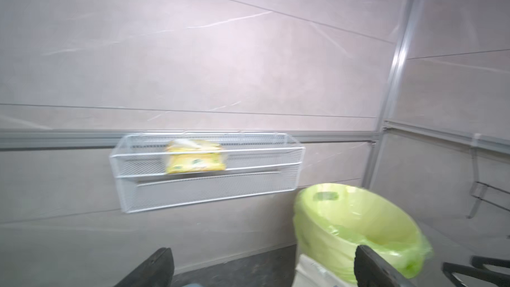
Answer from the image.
Q1. Relative to my fingertips, how far to the side is the yellow tissue pack (meters)? A rough figure will do.
A1. left by 0.16m

Q2. How far forward of the tool tip is the yellow tissue pack, along the tool axis (meters)? A rough figure will do.
A2. ~0.29m

